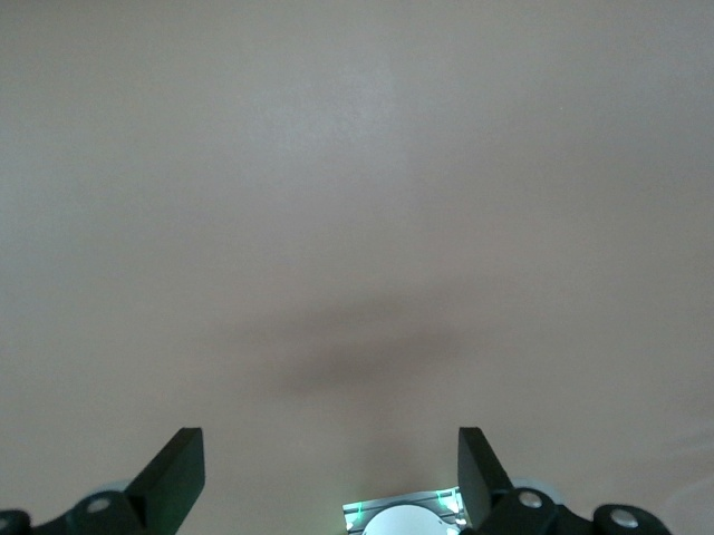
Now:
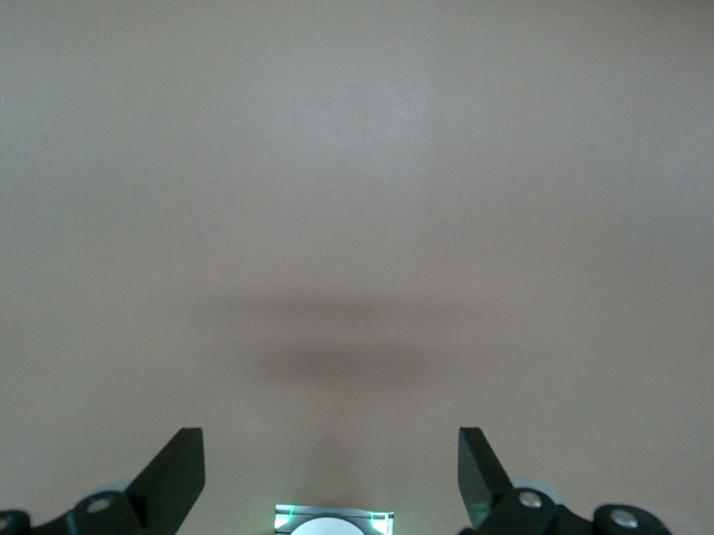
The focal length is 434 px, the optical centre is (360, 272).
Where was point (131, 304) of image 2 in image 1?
[155, 344]
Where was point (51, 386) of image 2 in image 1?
[100, 441]
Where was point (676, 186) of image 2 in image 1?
[663, 93]
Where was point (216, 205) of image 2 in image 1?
[213, 227]
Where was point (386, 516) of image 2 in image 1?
[453, 492]
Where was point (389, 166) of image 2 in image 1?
[371, 146]
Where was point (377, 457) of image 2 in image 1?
[430, 436]
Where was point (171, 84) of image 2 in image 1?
[140, 120]
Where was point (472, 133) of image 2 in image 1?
[444, 92]
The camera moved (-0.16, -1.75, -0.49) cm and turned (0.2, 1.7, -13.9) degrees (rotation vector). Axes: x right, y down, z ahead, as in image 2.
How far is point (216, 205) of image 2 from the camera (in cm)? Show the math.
Match in image 1: (213, 227)
Lens distortion: small
Corrected for the turn = (213, 227) rotated by (-0.2, -1.7, 13.9) degrees = (214, 192)
Shift in y = 192 - 205 = -13 px
Pixels from centre = 192 - 272 = -80 px
Depth = (focal length * move down - pixels from centre * move ahead) / shift = (434 * (-1.75) - (-80) * (-0.49)) / (-13) = (-759.5 - 39.2) / (-13) = -798.7 / (-13) = 61.4 cm
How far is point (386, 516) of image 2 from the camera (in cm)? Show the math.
Match in image 1: (453, 492)
Lens distortion: small
Corrected for the turn = (453, 492) rotated by (-0.2, -1.7, 13.9) degrees = (384, 507)
Shift in y = 507 - 516 = -9 px, too small to triangulate
Depth ≈ 70.0 cm
